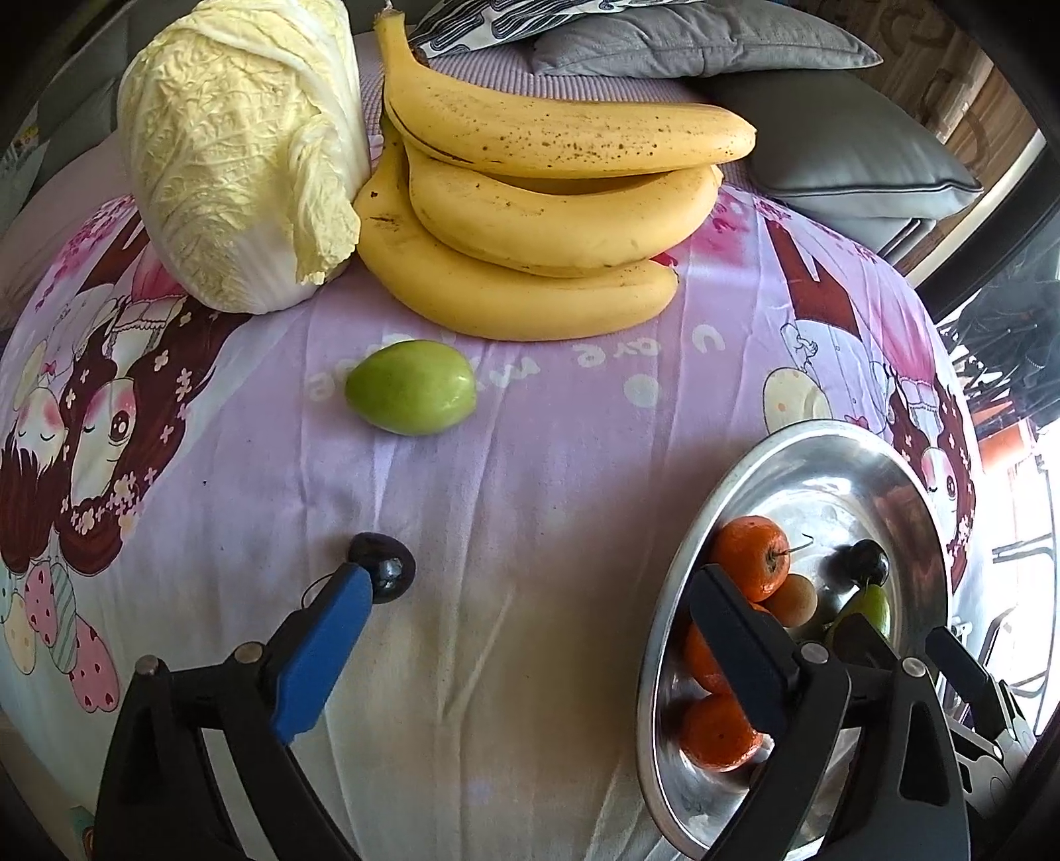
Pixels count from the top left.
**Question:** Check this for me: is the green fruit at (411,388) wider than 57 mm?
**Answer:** no

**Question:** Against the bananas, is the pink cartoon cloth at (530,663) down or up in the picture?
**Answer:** down

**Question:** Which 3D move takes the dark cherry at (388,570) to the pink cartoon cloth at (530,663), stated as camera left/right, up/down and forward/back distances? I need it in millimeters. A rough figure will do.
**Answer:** right: 52, then down: 40, then forward: 7

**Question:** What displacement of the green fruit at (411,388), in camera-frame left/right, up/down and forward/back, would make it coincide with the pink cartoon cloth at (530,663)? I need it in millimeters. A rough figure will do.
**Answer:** right: 45, then down: 107, then back: 2

